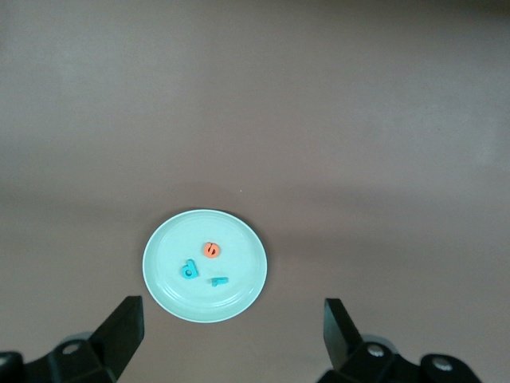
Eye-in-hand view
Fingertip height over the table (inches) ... 13
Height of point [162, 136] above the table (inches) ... 0
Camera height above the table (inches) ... 19
